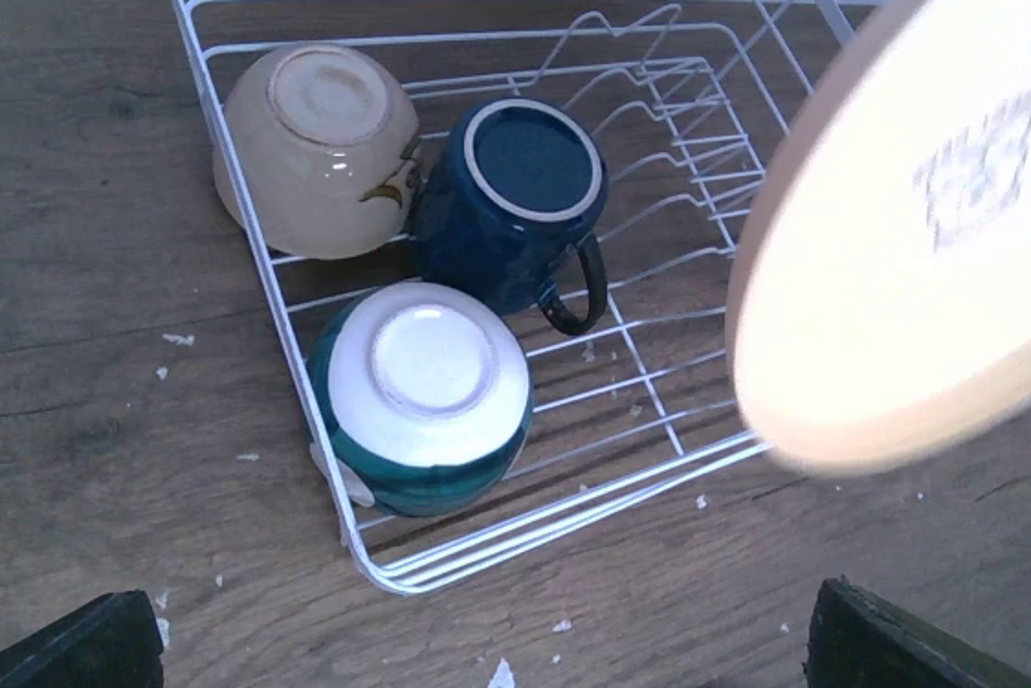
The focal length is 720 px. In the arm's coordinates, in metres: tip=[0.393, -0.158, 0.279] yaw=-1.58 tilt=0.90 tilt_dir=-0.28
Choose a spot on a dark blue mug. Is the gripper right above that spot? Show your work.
Dark blue mug: at (514, 197)
Spot straight below the gripper: (297, 675)
Gap right in the picture ≈ 0.071 m
Gap up in the picture ≈ 0.203 m
Picture right, in the arm's axes = (cos(yaw), sin(yaw)) = (cos(-1.58), sin(-1.58)) = (-0.009, -1.000)
Picture up, in the arm's axes = (-sin(yaw), cos(yaw)) = (1.000, -0.009)
Move = gap right × picture right + gap up × picture up = 0.071 × (-0.009, -1.000) + 0.203 × (1.000, -0.009) = (0.202, -0.073) m
Goal = tip + move = (0.393, -0.158) + (0.202, -0.073) = (0.595, -0.231) m
Length of the move = √(0.202² + (-0.073)²) = 0.215 m
Lined up (within 0.02 m)? 0.215 ≥ 0.02, so no
